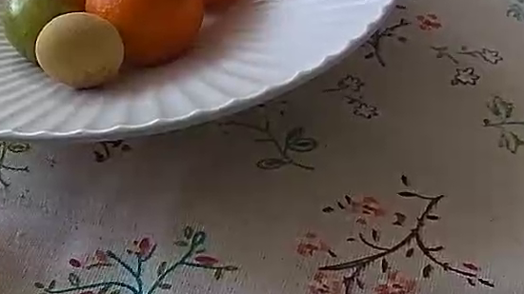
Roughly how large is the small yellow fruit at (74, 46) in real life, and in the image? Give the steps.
Actual size ≈ 2.8 cm
Endpoints: (42, 30), (119, 69)
Apparent size = √((119 - 42)² + (69 - 30)²) = 86 px
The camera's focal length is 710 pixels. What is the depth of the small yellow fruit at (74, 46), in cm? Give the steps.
Depth = focal length × actual size / apparent size = 710 × 2.8 / 86 = 23.1 cm
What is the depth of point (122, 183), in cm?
22.5
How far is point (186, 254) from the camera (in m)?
0.20
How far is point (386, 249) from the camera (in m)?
0.20
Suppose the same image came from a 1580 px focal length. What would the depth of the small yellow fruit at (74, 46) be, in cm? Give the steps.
Depth = focal length × actual size / apparent size = 1580 × 2.8 / 86 = 51.4 cm
